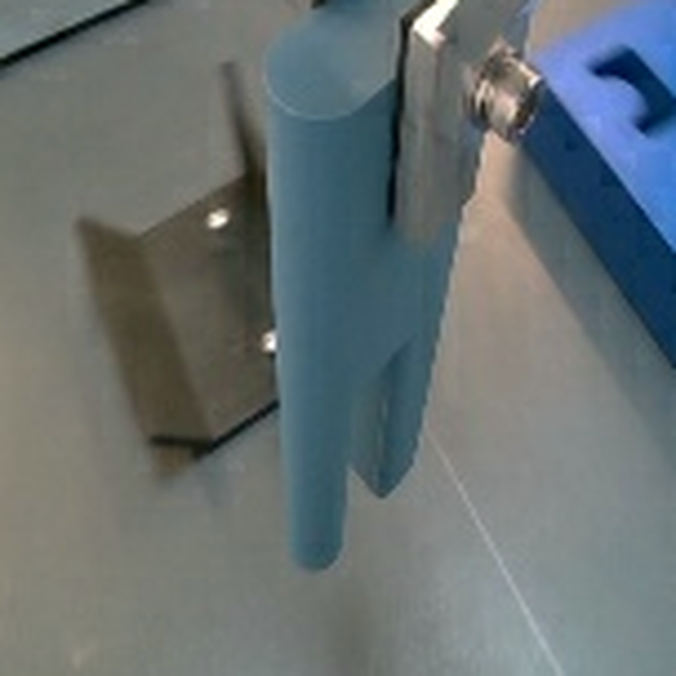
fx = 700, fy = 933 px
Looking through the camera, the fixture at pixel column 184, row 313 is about 395mm away.
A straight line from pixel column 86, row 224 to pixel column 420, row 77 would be 317mm long.
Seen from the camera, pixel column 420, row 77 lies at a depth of 111mm.
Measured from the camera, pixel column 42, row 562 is 346mm away.
